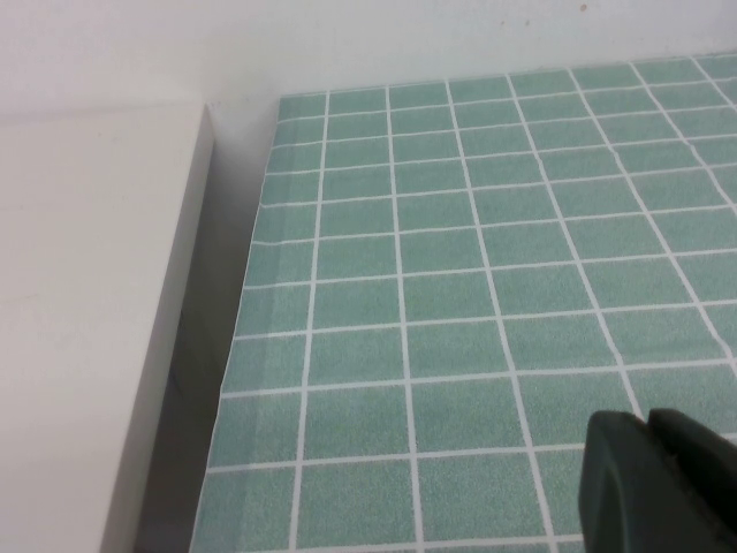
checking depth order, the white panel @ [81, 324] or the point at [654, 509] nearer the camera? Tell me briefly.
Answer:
The point at [654, 509] is nearer the lens.
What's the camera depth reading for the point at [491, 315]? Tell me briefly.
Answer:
Approximately 36.0 cm.
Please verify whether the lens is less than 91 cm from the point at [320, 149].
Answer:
yes
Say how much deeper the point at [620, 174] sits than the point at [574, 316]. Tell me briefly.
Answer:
The point at [620, 174] is farther by 9.7 cm.
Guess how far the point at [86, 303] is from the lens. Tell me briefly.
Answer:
I'd estimate 37.8 cm.
